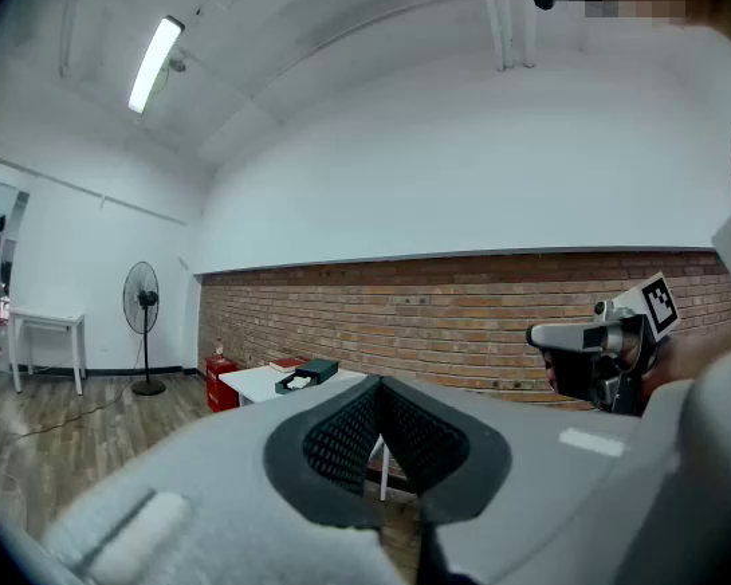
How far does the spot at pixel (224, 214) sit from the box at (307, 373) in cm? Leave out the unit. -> 219.9
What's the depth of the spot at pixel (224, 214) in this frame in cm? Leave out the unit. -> 204.8
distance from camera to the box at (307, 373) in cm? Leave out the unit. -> 98.7
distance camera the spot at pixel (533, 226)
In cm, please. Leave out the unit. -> 71.7
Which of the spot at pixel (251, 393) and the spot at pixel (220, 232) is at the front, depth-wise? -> spot at pixel (251, 393)
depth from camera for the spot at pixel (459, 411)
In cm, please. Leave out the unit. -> 6.4
